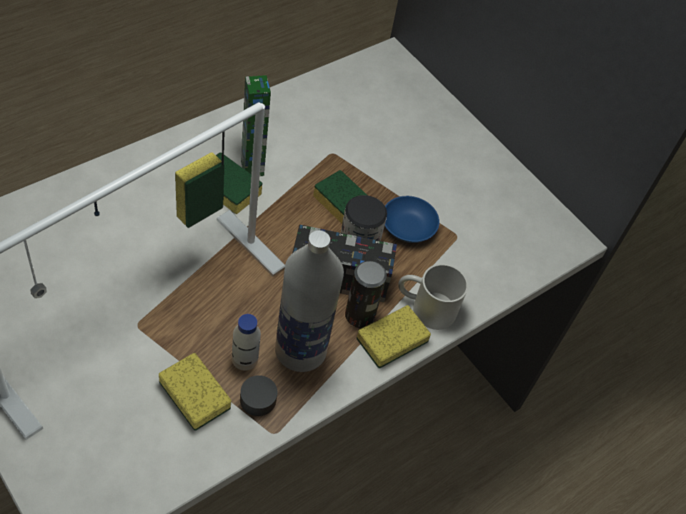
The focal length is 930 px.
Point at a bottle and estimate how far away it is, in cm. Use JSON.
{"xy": [308, 304], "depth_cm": 137.7}
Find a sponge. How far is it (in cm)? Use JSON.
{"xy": [393, 336], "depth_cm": 157.3}
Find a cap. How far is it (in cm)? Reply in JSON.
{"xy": [258, 395], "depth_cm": 147.7}
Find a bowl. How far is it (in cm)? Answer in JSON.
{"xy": [411, 219], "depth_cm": 175.7}
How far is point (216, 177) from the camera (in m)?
1.445
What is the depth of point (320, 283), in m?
1.349
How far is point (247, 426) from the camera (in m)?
1.474
